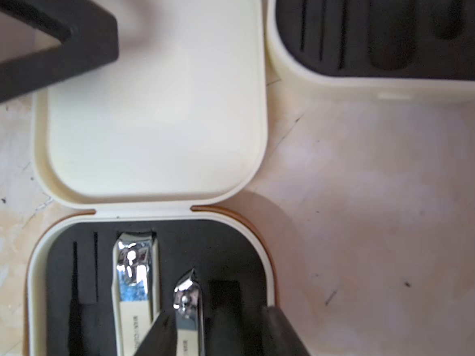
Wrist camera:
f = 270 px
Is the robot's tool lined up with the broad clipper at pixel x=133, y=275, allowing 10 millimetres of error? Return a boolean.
False
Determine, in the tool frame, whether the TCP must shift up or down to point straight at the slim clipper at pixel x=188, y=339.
Down.
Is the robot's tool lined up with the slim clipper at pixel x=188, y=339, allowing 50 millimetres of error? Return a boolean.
True
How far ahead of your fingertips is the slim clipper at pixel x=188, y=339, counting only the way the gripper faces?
About 1.3 centimetres.
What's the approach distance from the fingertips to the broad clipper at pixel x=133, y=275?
About 2.6 centimetres.
